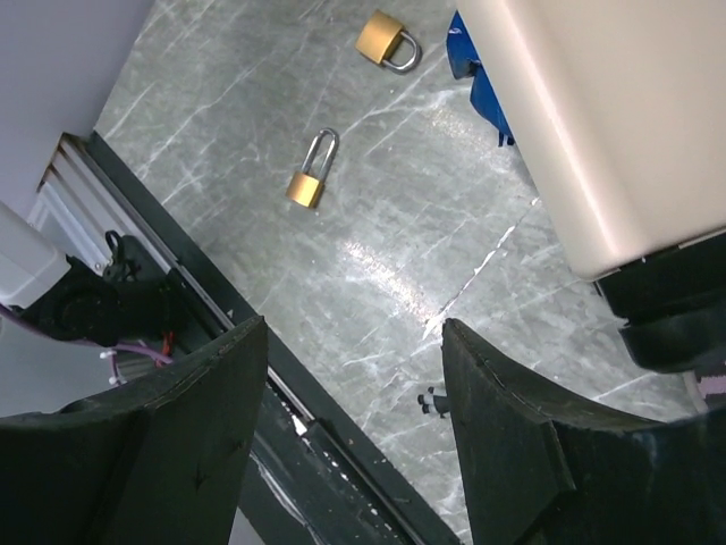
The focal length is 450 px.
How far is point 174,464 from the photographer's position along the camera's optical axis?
0.08 meters

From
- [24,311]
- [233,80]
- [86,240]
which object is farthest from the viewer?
[86,240]

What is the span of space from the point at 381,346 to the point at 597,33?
0.30 meters

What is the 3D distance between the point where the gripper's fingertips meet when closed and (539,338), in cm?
21.9

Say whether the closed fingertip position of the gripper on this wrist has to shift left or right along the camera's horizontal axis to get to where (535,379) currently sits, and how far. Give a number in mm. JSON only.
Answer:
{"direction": "right", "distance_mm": 39}

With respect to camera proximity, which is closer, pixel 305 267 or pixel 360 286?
pixel 360 286

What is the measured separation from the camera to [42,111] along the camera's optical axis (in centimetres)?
55.5

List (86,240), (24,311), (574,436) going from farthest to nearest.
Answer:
(86,240)
(24,311)
(574,436)

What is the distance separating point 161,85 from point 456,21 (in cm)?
39.2

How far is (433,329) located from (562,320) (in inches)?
3.81

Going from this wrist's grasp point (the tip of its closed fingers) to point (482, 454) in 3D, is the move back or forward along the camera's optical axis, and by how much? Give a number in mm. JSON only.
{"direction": "back", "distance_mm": 54}

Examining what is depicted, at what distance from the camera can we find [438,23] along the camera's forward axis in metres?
0.37

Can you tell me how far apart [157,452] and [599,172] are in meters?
0.11

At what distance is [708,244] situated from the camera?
0.09m

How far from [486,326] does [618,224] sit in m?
0.25

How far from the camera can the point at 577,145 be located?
0.351 ft

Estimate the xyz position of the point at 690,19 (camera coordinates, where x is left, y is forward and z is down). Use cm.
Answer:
(-7.1, 9.9, -5.6)

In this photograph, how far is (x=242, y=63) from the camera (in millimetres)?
462

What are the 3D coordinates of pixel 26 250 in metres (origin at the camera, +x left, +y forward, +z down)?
(0.265, 0.340, -0.015)

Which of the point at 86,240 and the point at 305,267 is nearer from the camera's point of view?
the point at 305,267

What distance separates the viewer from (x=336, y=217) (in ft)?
1.33

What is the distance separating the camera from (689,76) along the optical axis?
0.10 metres

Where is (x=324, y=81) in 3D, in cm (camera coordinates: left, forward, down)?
(4.3, 41.5, -17.6)

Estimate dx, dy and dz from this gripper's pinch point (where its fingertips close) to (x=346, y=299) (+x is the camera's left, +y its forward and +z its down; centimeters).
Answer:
(1.7, 24.9, 0.7)

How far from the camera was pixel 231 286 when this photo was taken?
463 mm

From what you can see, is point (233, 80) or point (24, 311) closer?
point (24, 311)

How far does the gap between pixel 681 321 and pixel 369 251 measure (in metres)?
0.30
